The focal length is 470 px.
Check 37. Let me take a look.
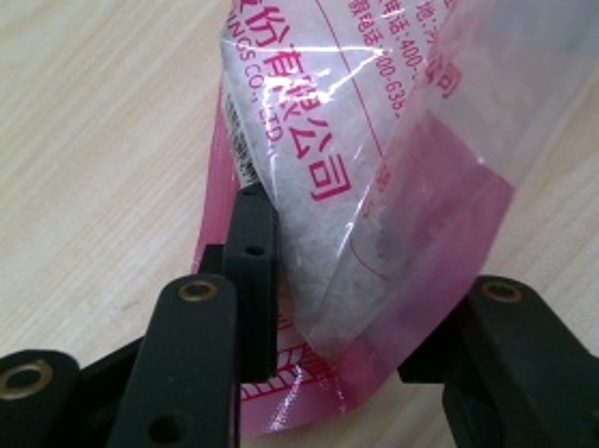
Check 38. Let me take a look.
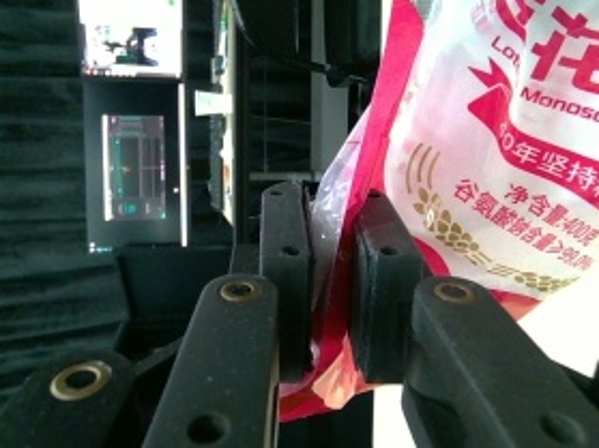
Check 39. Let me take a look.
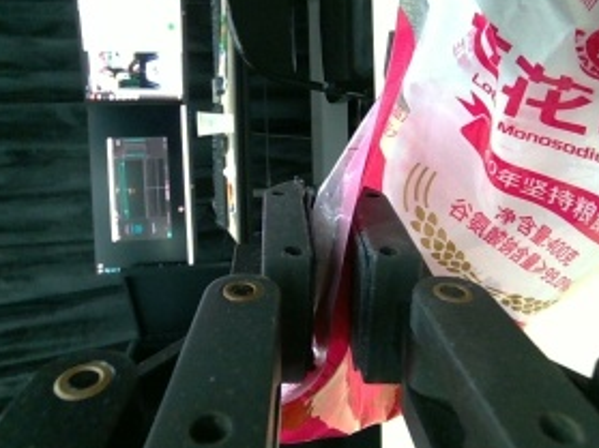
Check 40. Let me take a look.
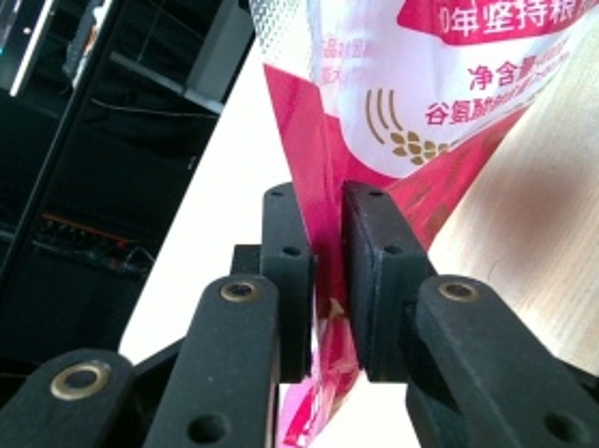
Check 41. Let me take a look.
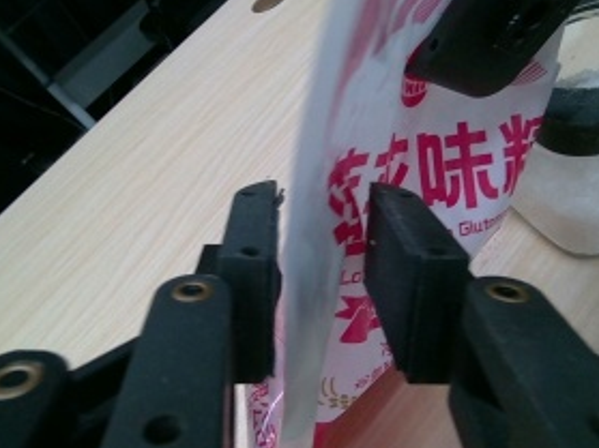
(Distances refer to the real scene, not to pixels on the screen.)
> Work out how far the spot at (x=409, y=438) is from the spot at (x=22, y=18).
1.982 metres.
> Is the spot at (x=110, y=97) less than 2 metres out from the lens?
Yes.
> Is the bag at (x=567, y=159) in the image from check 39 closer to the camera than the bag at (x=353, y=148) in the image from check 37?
No.
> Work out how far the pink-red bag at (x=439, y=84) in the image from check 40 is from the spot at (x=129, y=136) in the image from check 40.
1.798 metres.
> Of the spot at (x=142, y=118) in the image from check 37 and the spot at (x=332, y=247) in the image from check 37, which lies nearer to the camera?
The spot at (x=332, y=247) in the image from check 37.
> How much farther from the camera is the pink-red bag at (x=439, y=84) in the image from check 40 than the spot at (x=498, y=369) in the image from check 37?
0.062 metres.
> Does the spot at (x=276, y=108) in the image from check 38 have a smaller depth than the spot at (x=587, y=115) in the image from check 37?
No.
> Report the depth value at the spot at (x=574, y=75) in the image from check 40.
0.201 metres.
